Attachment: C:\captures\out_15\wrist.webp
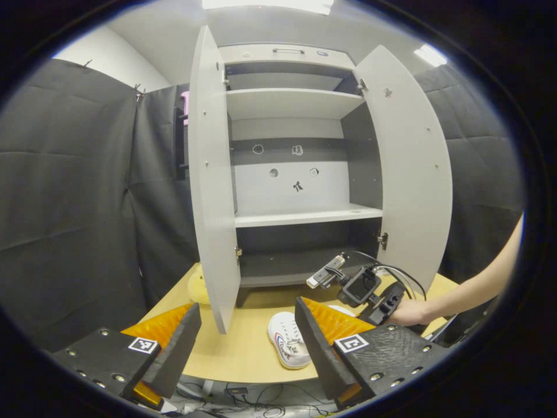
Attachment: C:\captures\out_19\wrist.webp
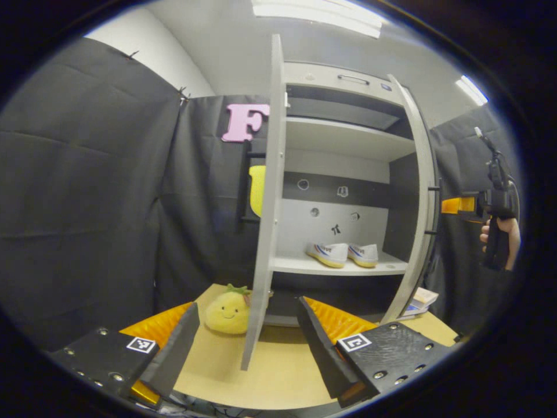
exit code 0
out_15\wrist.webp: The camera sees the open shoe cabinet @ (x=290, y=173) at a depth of 80 cm.
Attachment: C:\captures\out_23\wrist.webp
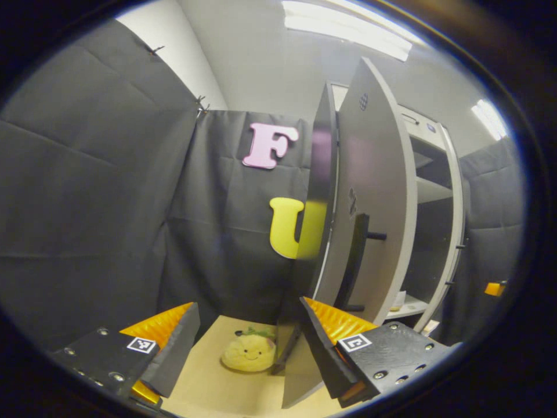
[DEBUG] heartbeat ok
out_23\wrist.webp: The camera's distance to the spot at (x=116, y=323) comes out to 45 cm.
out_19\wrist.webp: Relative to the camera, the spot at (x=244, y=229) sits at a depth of 108 cm.
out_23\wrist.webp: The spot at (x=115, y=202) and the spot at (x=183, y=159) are 60 cm apart.
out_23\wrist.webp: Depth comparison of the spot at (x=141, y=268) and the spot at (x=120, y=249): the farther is the spot at (x=141, y=268).
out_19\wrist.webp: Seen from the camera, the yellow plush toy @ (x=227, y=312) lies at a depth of 59 cm.
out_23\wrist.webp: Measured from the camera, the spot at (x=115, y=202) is 55 cm away.
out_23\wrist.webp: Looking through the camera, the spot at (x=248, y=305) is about 95 cm away.
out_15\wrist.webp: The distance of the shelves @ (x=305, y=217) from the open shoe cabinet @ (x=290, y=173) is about 33 cm.
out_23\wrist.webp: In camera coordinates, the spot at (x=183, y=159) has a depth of 104 cm.
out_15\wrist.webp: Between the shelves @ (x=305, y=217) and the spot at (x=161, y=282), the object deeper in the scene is the spot at (x=161, y=282).
